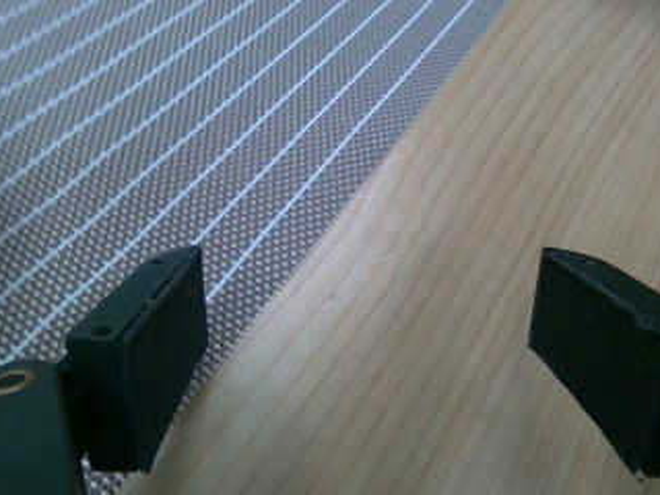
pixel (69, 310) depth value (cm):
10.8
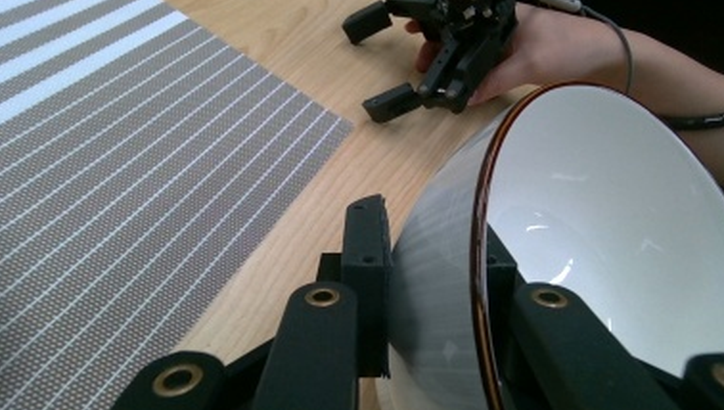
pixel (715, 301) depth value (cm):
16.0
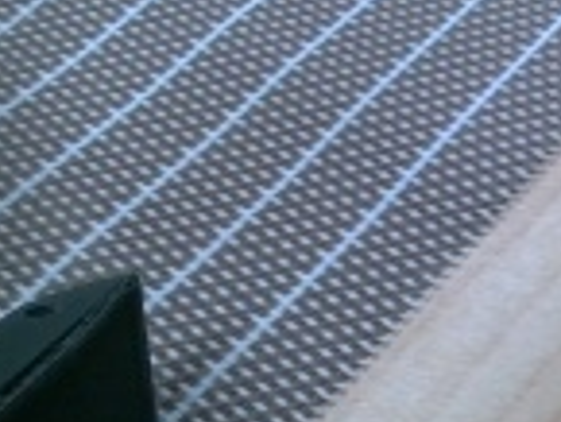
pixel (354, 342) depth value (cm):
10.5
